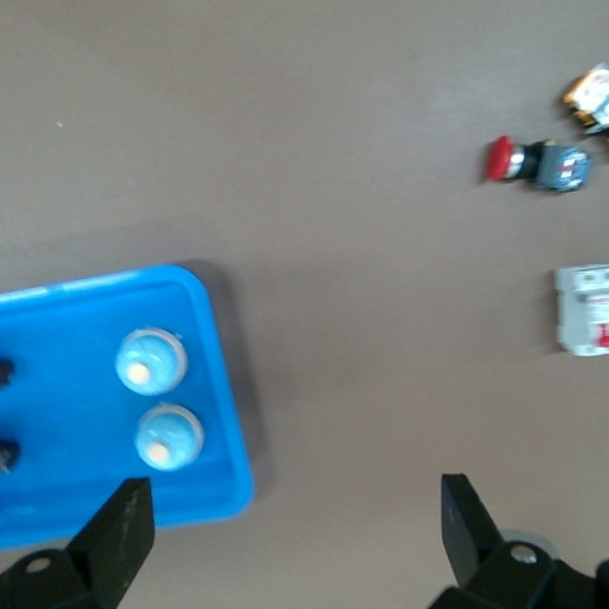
Reading the scene right to left like a line of text, which comes first, the white circuit breaker located at column 598, row 310 or the bells located at column 150, row 360?
the white circuit breaker
If the photo were cut along a vertical line running between the bells located at column 150, row 360 and the white circuit breaker located at column 598, row 310, which piece would hold the bells located at column 150, row 360, the left or right one?
left
